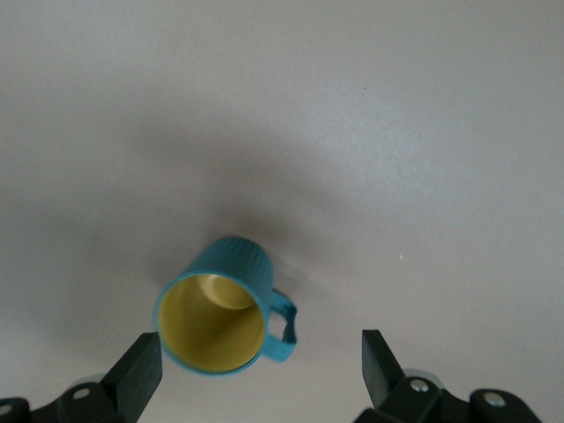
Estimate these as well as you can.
The straight-line distance between pixel column 292, row 404 and the cup at column 221, row 308 is 12.5 cm.
The cup at column 221, row 308 sits 32.4 cm from the camera.
Pixel column 491, row 33 and pixel column 508, row 65 are 2.9 cm apart.
Of pixel column 491, row 33 and pixel column 292, row 404, the lower depth value goes to pixel column 491, row 33.
